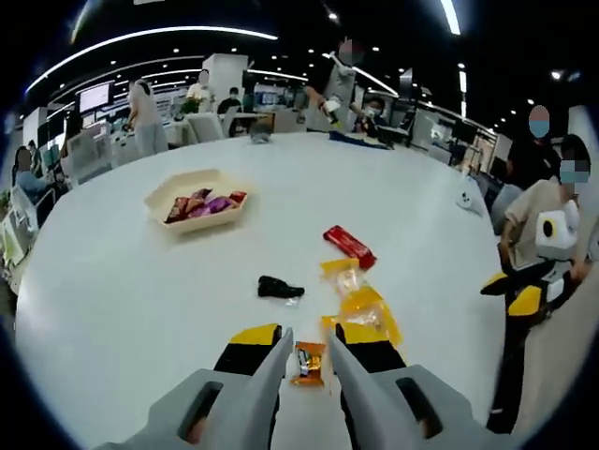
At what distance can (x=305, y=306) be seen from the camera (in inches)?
7.78

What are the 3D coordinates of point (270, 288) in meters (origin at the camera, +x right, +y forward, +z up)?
(-0.036, 0.201, -0.059)

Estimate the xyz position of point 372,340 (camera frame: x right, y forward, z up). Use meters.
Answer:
(0.031, 0.076, -0.049)

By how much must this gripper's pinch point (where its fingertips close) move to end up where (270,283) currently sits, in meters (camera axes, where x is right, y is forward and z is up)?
(-0.034, 0.081, -0.005)

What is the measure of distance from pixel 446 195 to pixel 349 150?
1.617ft

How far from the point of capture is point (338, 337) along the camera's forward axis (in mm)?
83

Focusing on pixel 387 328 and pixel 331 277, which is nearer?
pixel 387 328

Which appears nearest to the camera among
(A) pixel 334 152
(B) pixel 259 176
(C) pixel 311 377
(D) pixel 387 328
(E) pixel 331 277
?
(C) pixel 311 377

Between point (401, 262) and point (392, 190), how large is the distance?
302mm

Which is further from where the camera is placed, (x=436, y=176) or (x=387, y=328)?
(x=436, y=176)

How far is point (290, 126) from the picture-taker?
14.195 feet

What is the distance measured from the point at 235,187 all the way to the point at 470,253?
0.509m

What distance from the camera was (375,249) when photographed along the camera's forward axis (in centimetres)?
28.7

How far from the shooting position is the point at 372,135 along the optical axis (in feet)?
4.863

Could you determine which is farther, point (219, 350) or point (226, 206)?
point (226, 206)

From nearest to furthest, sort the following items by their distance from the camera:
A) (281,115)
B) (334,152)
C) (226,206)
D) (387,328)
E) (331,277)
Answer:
(387,328) → (331,277) → (226,206) → (334,152) → (281,115)

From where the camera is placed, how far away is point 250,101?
308.3 cm

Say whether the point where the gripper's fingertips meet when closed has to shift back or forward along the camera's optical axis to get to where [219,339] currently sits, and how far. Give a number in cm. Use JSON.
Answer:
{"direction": "forward", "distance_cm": 2.8}

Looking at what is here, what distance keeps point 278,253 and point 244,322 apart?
10.7 cm

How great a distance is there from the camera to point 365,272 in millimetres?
247

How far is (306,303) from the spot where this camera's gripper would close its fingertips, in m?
0.081

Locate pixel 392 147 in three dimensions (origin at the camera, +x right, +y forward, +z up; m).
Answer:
(0.637, 1.243, 0.604)

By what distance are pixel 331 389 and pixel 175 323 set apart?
0.160 meters

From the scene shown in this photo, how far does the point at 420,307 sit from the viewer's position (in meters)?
0.202

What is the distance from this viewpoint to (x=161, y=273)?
0.654ft

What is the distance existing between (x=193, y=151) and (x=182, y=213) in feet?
1.822

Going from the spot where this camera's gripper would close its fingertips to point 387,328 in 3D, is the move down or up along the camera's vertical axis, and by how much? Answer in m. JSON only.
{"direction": "down", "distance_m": 0.041}
